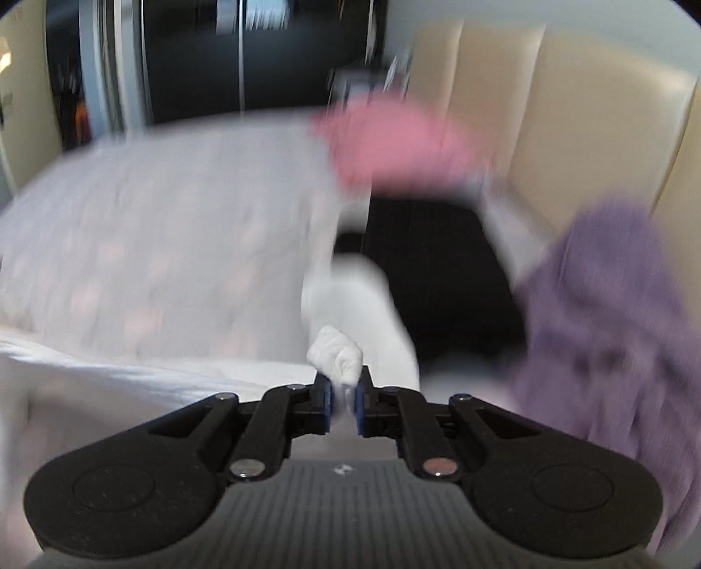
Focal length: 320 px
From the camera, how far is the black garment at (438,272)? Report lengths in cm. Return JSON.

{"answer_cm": 37}

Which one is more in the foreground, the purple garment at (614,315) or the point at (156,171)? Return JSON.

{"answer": "purple garment at (614,315)"}

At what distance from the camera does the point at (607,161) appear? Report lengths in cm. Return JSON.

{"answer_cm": 50}

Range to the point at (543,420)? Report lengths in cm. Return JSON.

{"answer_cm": 36}

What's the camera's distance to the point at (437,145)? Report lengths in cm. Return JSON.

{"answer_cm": 78}

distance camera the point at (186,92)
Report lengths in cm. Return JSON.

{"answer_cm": 186}

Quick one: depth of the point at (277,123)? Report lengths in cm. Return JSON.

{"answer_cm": 131}

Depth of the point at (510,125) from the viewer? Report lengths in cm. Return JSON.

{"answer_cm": 79}

